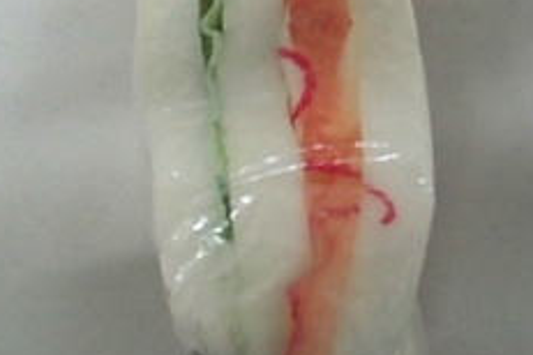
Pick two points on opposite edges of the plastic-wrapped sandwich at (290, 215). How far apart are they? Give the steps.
True span ≈ 4.2 cm
Edges: (155, 231), (432, 200)
Span in the image = sqrt((432 - 155)^2 + (231 - 200)^2) = 279 px
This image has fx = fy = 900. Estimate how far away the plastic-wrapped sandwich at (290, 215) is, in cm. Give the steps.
Depth = focal length * true span / span in the image = 900 * 4.2 / 279 = 13.5 cm
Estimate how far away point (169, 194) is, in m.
0.135
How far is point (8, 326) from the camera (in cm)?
22.7
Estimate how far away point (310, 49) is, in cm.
14.4
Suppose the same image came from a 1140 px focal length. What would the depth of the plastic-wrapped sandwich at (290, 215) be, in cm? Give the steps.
Depth = focal length * true span / span in the image = 1140 * 4.2 / 279 = 17.2 cm
